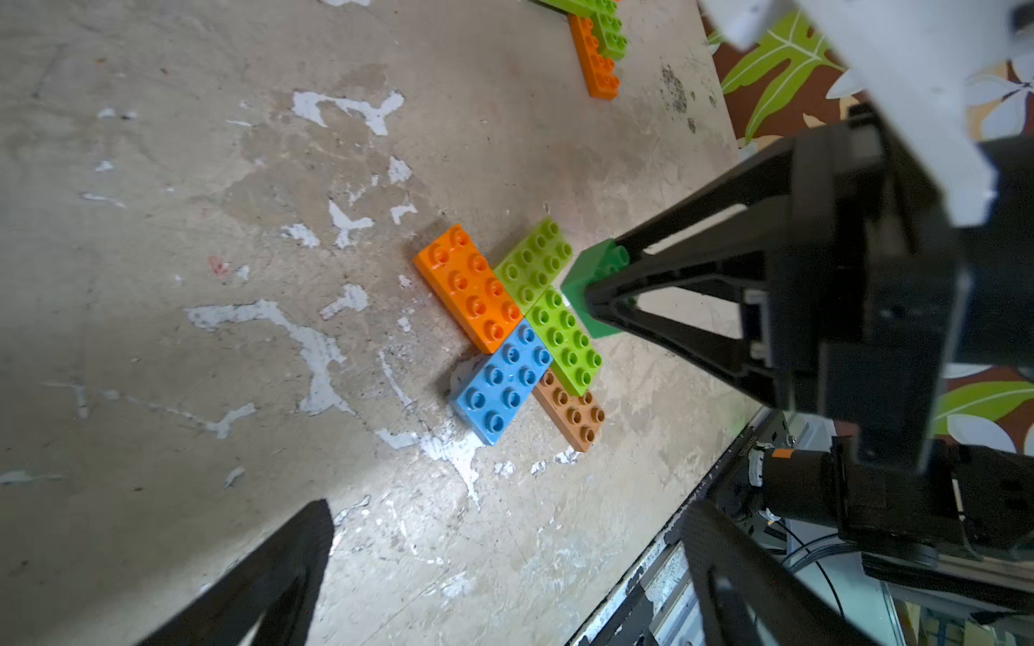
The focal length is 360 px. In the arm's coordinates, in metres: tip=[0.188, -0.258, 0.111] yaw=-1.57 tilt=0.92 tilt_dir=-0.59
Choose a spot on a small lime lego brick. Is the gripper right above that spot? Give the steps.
Small lime lego brick: at (529, 267)
Going straight down, the gripper lands at: (387, 474)
Offset right in the image ≈ 0.071 m
Offset up in the image ≈ 0.109 m
Image right, in the arm's axes = (cos(yaw), sin(yaw)) = (cos(-1.57), sin(-1.57)) = (0.001, -1.000)
Image up, in the arm's axes = (-sin(yaw), cos(yaw)) = (1.000, 0.001)
Move = offset right · image right + offset up · image up = 0.071 · (0.001, -1.000) + 0.109 · (1.000, 0.001) = (0.109, -0.071) m
Goal = tip + move = (0.188, -0.258) + (0.109, -0.071) = (0.297, -0.329) m
Length of the move = √(0.109² + (-0.071)²) = 0.130 m
Lined up (within 0.02 m)? 0.130 ≥ 0.02, so no
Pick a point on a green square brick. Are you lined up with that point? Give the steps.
Green square brick: at (576, 357)
Going straight down, the gripper lands at: (387, 474)
Offset right in the image ≈ 0.107 m
Offset up in the image ≈ 0.060 m
Image right, in the arm's axes = (cos(yaw), sin(yaw)) = (cos(-1.57), sin(-1.57)) = (0.001, -1.000)
Image up, in the arm's axes = (-sin(yaw), cos(yaw)) = (1.000, 0.001)
Move = offset right · image right + offset up · image up = 0.107 · (0.001, -1.000) + 0.060 · (1.000, 0.001) = (0.060, -0.107) m
Goal = tip + move = (0.188, -0.258) + (0.060, -0.107) = (0.248, -0.365) m
Length of the move = √(0.060² + (-0.107)²) = 0.123 m
Lined up (within 0.02 m)? 0.123 ≥ 0.02, so no
